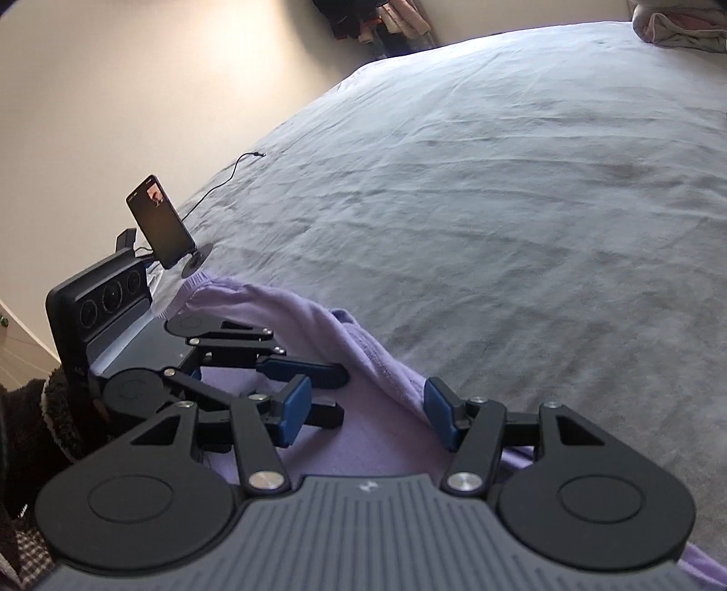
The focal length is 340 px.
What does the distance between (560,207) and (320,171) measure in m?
0.418

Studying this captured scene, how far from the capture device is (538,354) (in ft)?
0.518

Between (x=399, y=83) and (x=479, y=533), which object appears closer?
(x=479, y=533)

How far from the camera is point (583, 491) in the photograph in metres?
0.047

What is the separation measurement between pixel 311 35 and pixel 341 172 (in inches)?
89.09

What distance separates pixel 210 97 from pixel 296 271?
192.1cm

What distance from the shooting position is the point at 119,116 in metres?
1.246

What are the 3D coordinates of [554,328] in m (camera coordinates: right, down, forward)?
(0.101, 0.015, 0.162)

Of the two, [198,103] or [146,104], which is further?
[198,103]

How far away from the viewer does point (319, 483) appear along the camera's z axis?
54 millimetres

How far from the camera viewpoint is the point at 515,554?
3.6 centimetres

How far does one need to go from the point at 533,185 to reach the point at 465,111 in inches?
10.74

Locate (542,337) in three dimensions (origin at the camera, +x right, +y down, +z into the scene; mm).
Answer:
(94, 19, 163)

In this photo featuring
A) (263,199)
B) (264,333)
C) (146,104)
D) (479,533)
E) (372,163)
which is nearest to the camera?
(479,533)

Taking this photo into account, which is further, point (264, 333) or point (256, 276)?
point (256, 276)

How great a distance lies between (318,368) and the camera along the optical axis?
0.197 m

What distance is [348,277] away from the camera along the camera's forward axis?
0.289 metres

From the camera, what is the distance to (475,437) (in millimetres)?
73

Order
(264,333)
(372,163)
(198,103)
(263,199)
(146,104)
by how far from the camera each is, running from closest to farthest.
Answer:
(264,333) < (372,163) < (263,199) < (146,104) < (198,103)

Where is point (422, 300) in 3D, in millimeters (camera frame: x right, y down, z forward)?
(37, -1, 226)

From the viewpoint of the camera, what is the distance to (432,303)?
8.65 inches

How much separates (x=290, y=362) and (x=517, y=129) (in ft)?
1.166

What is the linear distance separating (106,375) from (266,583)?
0.644 ft
